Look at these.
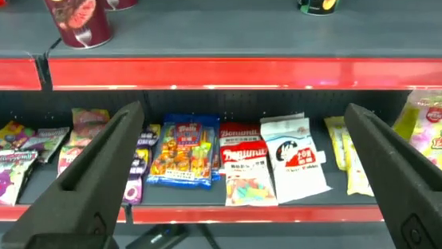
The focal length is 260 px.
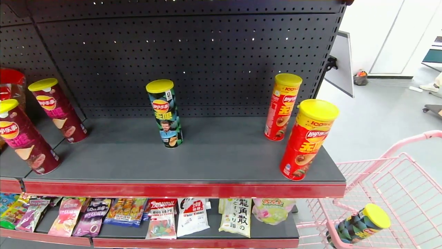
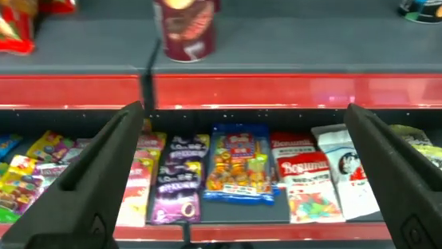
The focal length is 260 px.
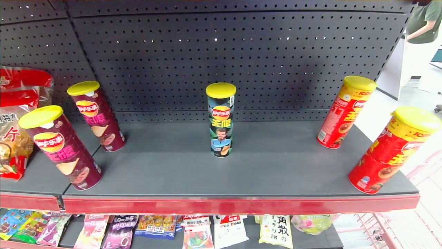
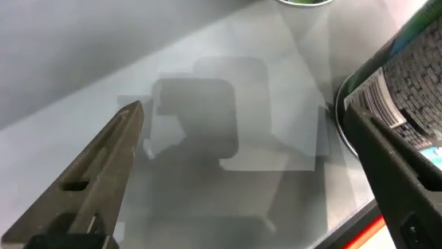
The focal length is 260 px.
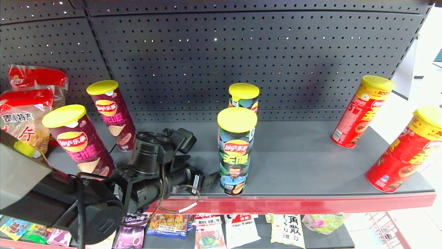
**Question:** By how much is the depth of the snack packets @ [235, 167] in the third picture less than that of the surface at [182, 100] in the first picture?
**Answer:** 12.1cm

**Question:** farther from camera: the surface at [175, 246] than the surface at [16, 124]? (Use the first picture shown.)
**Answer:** yes

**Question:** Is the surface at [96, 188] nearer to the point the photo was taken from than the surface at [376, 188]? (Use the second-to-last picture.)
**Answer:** yes

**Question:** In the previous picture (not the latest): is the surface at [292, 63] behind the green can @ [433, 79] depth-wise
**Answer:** yes

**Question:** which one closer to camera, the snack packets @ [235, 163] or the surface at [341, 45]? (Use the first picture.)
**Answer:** the surface at [341, 45]

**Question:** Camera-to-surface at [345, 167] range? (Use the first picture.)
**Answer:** about 68.6cm

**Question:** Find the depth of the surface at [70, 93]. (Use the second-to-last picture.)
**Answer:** about 15.3cm

